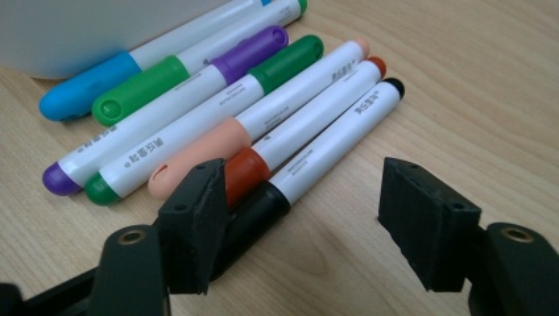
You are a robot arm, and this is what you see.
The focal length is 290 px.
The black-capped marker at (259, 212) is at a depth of 11.5 centimeters.
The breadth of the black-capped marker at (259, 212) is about 1.4 centimeters.
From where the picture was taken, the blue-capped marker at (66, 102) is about 13.0 centimeters away.
